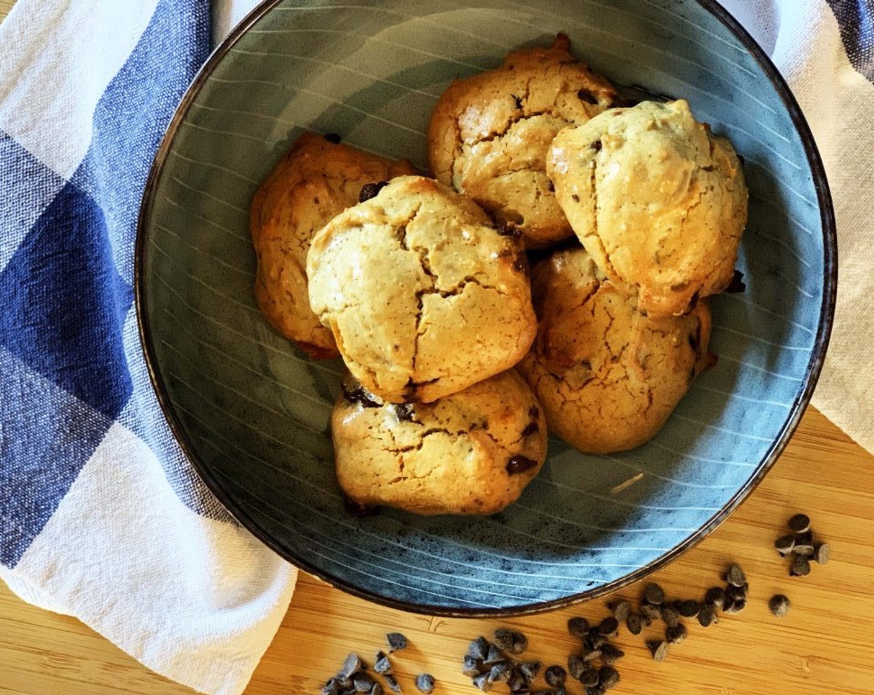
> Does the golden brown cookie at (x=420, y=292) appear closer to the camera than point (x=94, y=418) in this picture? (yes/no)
yes
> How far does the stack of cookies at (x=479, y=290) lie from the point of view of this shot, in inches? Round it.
About 14 in.
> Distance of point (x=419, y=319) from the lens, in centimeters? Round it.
It's about 36 cm away.
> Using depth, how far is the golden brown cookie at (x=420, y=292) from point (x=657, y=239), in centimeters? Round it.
Close to 7 cm.
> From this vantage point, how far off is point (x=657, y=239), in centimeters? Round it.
36 cm from the camera.
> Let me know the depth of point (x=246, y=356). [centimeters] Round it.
That's 42 cm.
